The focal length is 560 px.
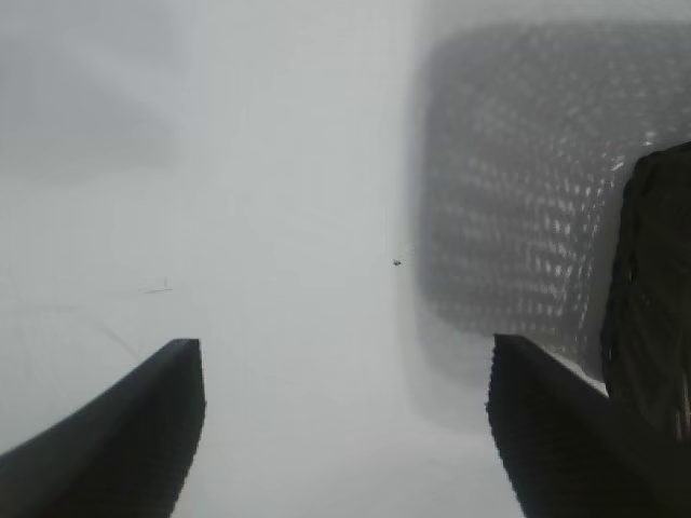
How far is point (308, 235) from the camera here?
27.1cm

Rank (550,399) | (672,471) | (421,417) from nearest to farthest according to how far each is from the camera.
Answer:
1. (672,471)
2. (550,399)
3. (421,417)

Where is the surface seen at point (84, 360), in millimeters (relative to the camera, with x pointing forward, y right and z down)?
(276, -131, 57)

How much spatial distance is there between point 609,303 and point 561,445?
214mm

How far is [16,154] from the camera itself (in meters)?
0.25

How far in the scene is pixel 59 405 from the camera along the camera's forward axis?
0.28 m

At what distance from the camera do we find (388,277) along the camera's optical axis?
28.1cm

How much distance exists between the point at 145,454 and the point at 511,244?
0.23 m

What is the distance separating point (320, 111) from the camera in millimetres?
256

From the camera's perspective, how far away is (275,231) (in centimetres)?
26.9

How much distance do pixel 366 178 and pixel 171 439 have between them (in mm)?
184

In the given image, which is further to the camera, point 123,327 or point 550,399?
point 123,327

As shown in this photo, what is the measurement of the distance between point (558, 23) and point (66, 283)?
25.9 centimetres

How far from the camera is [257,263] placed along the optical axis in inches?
10.72

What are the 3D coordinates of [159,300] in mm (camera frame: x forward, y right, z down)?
(272, -94, 27)

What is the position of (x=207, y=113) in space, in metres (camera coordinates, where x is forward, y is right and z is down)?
(0.251, -0.065, -0.059)

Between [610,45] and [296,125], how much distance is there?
0.15 metres

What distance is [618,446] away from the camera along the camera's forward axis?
78mm

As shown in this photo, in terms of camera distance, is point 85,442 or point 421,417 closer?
point 85,442

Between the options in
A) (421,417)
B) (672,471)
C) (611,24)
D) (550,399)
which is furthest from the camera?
(421,417)

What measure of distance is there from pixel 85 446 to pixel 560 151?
0.25m

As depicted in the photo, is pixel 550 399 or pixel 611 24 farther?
pixel 611 24

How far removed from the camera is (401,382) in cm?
29.8
